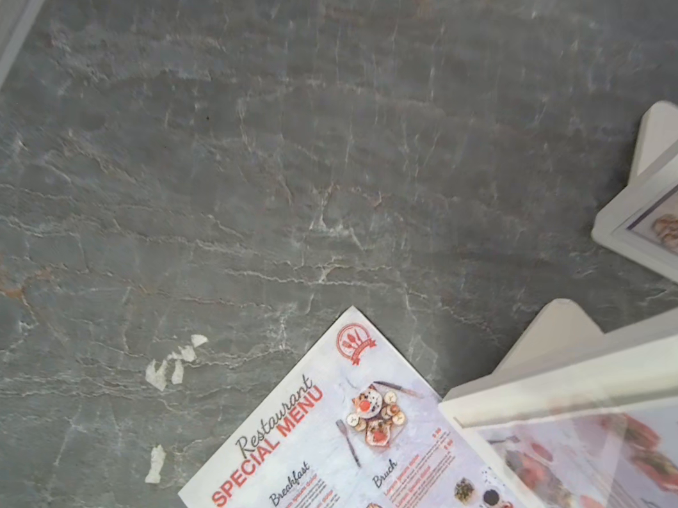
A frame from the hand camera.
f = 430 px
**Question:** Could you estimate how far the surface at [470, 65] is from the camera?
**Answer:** 11.7 inches

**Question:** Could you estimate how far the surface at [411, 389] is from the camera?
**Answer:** 10.0 inches

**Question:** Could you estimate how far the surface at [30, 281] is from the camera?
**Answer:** 11.0 inches

